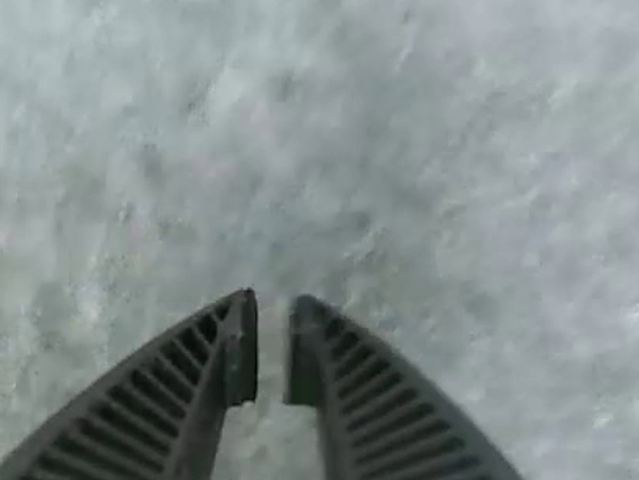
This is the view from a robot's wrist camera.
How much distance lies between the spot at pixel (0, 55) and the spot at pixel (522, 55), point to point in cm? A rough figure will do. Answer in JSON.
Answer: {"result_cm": 14}
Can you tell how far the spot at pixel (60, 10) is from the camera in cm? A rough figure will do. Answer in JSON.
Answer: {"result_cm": 17}
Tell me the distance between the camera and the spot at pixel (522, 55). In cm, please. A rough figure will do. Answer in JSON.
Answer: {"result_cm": 20}
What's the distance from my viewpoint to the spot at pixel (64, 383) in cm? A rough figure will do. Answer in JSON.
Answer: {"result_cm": 15}
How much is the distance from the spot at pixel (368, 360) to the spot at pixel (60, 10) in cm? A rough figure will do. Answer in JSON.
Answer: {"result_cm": 11}
